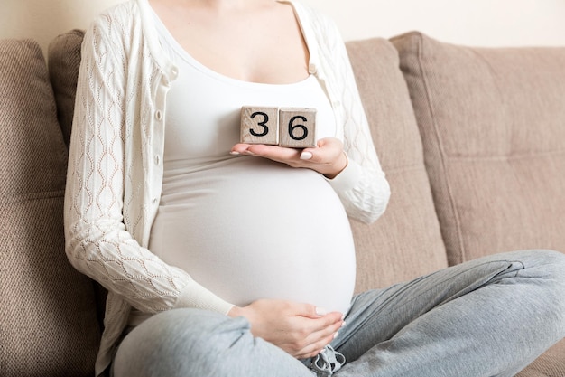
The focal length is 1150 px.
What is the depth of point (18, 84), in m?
1.829
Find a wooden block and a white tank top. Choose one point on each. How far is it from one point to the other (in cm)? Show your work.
Wooden block: pixel (297, 127), depth ≈ 172.1 cm
White tank top: pixel (246, 197), depth ≈ 171.4 cm
Difference across the image ≈ 12.9 cm
Depth difference = 172.1 − 171.4 = 0.7 cm
Straight-line distance = √(difference across the image² + depth difference²) = √(12.9² + 0.7²) = 12.9 cm
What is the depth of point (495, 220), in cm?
224.4
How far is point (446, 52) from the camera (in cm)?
231.3
